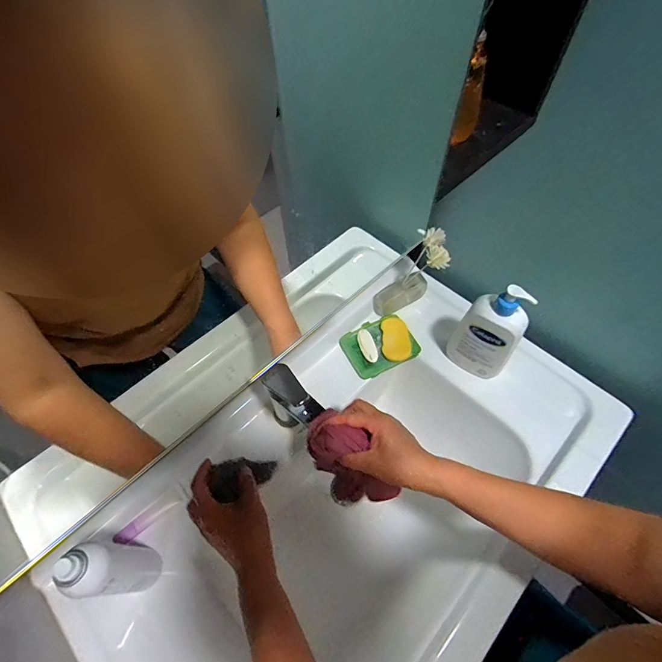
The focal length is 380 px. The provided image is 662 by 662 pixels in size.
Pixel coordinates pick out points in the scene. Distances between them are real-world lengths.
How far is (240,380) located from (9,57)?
0.544m

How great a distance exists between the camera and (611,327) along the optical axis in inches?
22.82

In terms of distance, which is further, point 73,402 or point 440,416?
point 440,416

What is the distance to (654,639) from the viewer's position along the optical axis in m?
0.281

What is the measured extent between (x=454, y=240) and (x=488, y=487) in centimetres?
44.2

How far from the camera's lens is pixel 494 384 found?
674mm

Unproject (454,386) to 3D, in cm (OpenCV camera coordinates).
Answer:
(22.3, 10.0, 68.5)

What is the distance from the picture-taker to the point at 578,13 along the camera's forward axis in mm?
352

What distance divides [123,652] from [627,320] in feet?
2.665

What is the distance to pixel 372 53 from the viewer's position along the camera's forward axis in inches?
23.71

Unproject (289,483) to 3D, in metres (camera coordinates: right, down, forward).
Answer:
(-0.076, 0.275, 0.683)

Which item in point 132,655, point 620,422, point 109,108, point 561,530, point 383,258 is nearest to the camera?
point 561,530

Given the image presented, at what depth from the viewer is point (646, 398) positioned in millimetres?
603

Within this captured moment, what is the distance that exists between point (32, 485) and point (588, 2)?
2.927 feet

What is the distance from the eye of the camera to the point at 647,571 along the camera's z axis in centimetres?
35.4

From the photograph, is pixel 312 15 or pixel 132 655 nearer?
pixel 132 655

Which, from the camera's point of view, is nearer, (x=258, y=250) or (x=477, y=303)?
(x=477, y=303)

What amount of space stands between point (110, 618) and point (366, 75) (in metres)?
0.897

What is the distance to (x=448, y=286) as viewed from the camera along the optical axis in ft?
2.537

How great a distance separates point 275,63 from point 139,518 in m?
0.894

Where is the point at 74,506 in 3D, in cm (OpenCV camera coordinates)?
(-39.5, 27.1, 58.2)

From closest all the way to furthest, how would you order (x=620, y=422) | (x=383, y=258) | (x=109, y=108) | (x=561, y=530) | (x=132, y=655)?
(x=561, y=530)
(x=132, y=655)
(x=109, y=108)
(x=620, y=422)
(x=383, y=258)

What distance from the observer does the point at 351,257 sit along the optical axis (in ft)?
2.804
